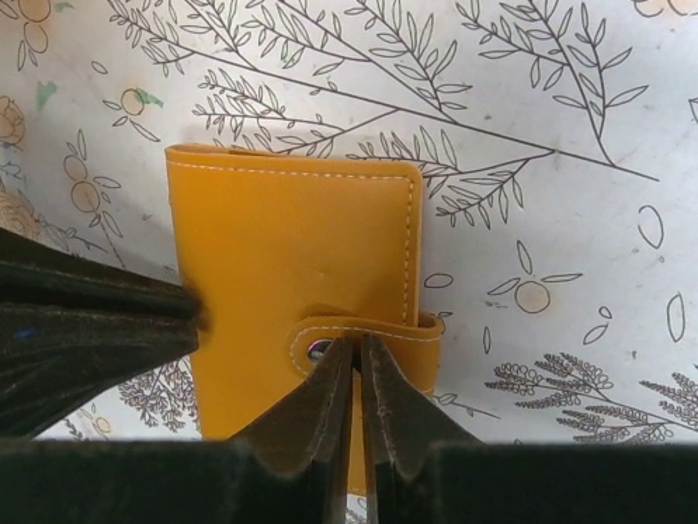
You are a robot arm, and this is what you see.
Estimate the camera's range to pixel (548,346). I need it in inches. around 5.9 inches
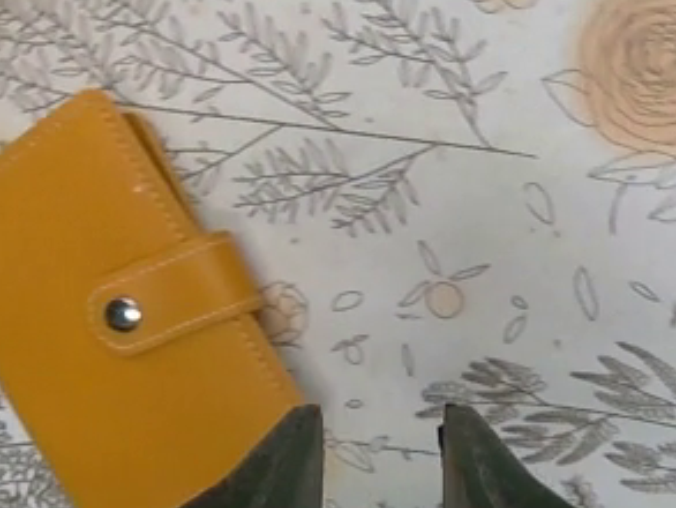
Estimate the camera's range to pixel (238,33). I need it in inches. around 9.3 inches
